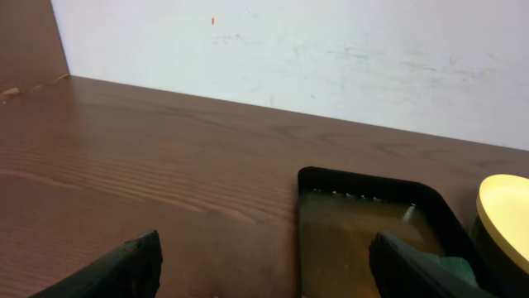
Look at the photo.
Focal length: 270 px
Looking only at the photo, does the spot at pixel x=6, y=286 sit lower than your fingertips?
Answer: Yes.
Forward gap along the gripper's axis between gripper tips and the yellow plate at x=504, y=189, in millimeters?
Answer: Approximately 236 mm.
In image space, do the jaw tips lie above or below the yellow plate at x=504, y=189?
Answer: The jaw tips appear below the yellow plate at x=504, y=189 in the image.
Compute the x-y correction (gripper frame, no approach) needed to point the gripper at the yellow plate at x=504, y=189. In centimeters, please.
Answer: It's 32.8 cm right and 13.8 cm down.
